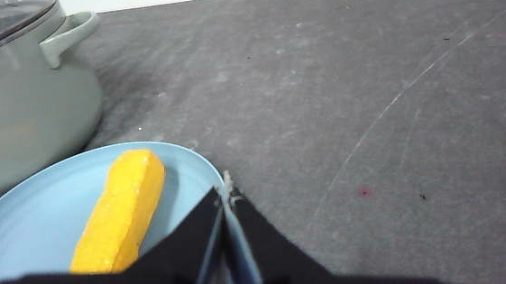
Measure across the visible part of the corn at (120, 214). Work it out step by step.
Actual size ≈ 4.1 cm
Endpoints: (95, 204), (149, 227)
Apparent size = √((149 - 95)² + (227 - 204)²) = 59 px
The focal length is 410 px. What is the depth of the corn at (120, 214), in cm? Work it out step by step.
Distance from the camera = focal length × actual size / apparent size = 410 × 4.1 / 59 = 28.5 cm
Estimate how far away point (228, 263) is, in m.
0.111
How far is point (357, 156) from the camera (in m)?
0.320
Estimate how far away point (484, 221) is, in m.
0.248
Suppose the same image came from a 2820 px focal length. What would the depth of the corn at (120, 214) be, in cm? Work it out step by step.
Distance from the camera = focal length × actual size / apparent size = 2820 × 4.1 / 59 = 196.0 cm
